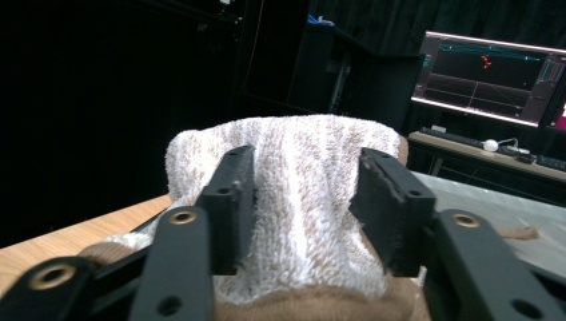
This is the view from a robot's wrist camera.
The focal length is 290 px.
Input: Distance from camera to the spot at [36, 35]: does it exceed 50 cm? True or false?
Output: true
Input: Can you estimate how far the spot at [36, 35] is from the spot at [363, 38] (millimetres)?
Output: 1774 mm
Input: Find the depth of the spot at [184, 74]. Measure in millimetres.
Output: 1373 mm
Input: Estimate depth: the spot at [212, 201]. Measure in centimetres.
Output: 7.3 cm
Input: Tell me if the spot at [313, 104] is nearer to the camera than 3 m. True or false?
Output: true
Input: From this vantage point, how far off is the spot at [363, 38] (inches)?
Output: 78.1 in
